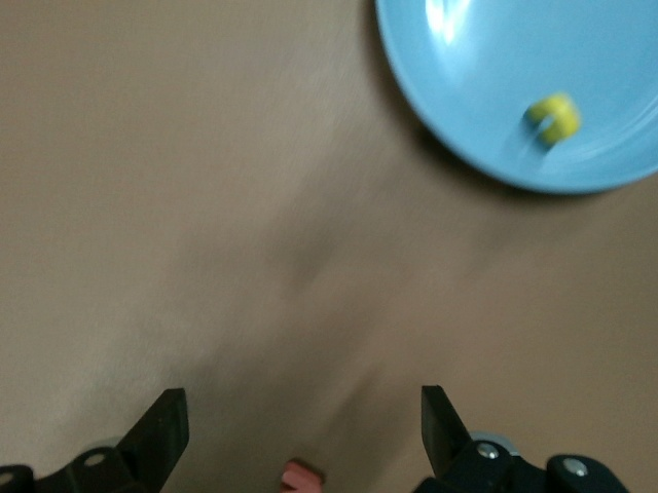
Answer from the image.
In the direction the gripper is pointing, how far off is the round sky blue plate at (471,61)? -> 62 mm.
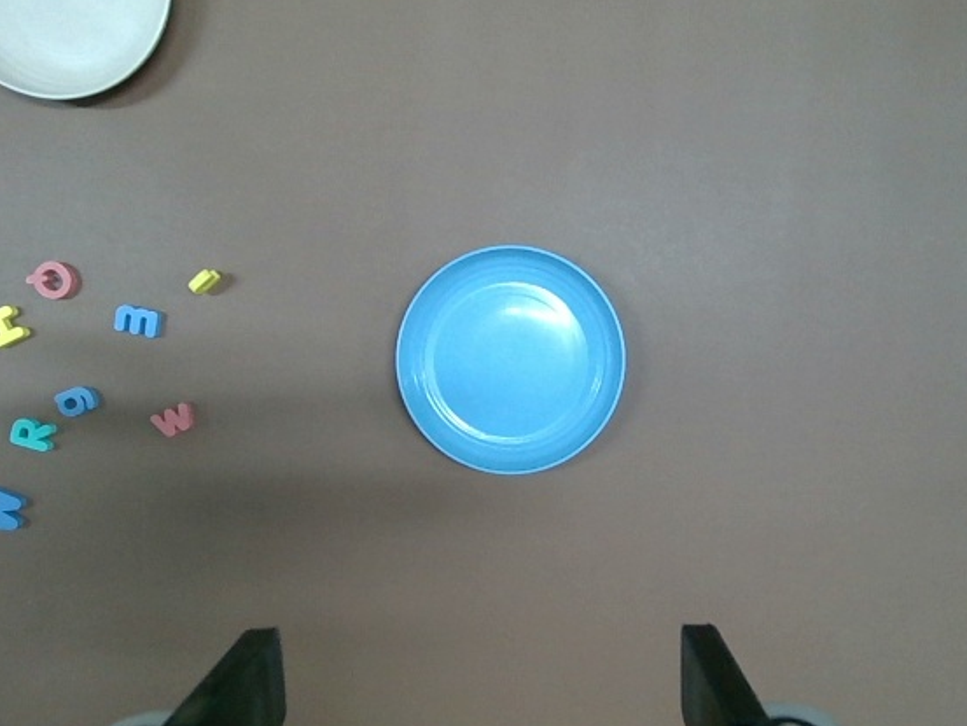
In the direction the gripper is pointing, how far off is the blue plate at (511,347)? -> 448 mm.
